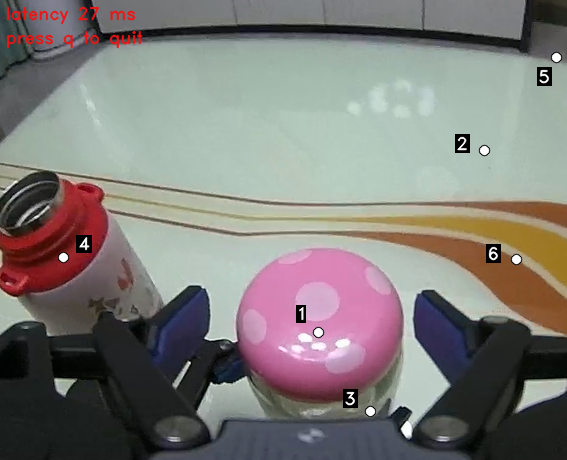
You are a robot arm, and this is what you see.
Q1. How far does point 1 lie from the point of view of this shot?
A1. 5.9 inches

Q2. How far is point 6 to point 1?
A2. 8.8 inches

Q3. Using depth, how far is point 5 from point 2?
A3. 55.6 inches

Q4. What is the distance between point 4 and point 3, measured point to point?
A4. 6.2 inches

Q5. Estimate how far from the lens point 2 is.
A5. 15.4 inches

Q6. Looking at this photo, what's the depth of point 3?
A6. 6.2 inches

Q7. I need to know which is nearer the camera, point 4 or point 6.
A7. point 4

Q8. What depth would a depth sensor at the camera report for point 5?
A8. 54.5 inches

